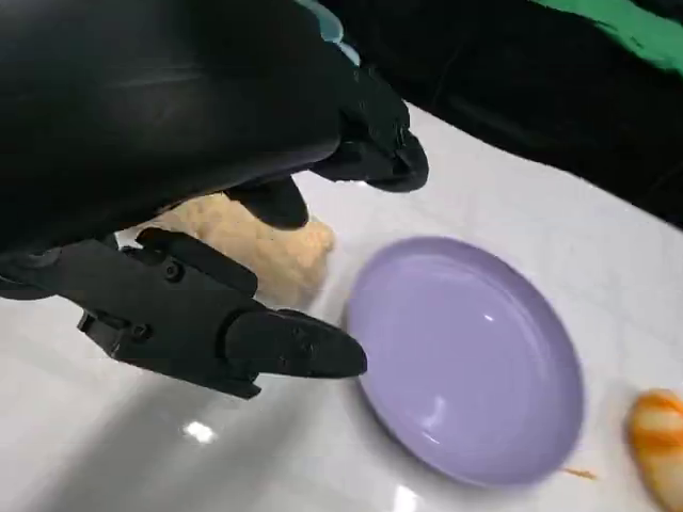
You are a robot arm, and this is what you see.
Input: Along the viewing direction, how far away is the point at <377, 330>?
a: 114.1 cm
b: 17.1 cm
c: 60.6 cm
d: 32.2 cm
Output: d: 32.2 cm
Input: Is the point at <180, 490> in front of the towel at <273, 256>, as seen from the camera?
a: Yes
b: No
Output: a: Yes
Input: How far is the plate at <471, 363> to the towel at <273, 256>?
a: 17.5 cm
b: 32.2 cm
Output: a: 17.5 cm
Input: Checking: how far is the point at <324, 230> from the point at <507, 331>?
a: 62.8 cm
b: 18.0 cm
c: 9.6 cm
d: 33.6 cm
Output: b: 18.0 cm
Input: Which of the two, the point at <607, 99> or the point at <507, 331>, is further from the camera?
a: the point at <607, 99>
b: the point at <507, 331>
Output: a: the point at <607, 99>
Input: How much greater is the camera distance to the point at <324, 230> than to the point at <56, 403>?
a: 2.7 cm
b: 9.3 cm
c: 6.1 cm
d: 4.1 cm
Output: b: 9.3 cm
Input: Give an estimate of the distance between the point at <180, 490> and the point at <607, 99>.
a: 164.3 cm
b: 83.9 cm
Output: b: 83.9 cm
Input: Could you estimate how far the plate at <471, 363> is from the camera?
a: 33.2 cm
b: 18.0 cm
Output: a: 33.2 cm
